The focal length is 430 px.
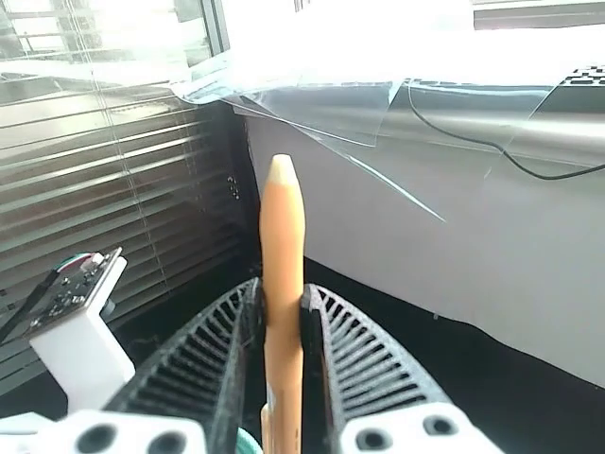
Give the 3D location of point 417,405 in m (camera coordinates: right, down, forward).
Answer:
(0.020, 0.035, 0.083)

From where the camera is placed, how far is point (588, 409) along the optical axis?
44.7 centimetres

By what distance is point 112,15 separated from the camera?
0.624 meters

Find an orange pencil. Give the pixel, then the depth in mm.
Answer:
(283,217), 123 mm

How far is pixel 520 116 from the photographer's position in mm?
392

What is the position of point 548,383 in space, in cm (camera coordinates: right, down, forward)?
(26.4, 17.6, 48.2)

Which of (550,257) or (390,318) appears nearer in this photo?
(550,257)

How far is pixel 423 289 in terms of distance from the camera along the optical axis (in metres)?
0.601

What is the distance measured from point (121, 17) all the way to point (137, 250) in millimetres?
367

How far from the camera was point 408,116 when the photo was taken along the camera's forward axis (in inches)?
19.08

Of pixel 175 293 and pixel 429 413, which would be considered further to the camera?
pixel 175 293

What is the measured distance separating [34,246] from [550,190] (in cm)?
67.2

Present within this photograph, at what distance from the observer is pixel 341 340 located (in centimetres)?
10.5

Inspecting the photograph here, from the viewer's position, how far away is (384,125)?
0.514 meters

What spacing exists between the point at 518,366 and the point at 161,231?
599 mm

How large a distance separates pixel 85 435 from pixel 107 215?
0.689 m

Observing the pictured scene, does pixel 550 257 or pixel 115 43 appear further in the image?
pixel 115 43

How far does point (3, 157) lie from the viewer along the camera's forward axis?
1.870 ft
